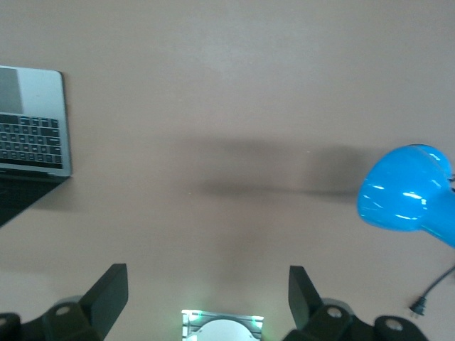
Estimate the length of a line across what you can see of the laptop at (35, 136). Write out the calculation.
Physical size ≈ 24.8 cm
Opposite edges: (35, 69), (35, 201)
Size in the image = 201 - 69 = 132 px
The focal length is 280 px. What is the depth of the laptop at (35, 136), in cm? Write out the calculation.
Depth = focal length * physical size / size in the image = 280 * 24.8 / 132 = 52.6 cm
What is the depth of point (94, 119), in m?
0.54
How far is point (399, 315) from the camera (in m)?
0.64
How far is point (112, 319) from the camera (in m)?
0.13
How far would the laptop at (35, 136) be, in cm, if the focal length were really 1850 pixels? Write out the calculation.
Depth = focal length * physical size / size in the image = 1850 * 24.8 / 132 = 347.6 cm
